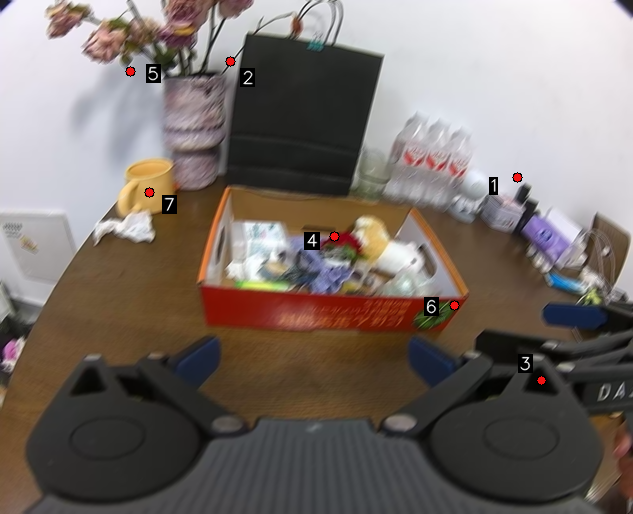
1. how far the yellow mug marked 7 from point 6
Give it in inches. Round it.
21 in
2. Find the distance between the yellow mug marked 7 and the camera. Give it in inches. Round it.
18 in
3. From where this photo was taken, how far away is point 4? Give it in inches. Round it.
17 in
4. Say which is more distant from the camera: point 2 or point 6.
Point 2
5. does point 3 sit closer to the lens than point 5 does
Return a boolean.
True
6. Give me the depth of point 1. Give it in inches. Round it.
28 in
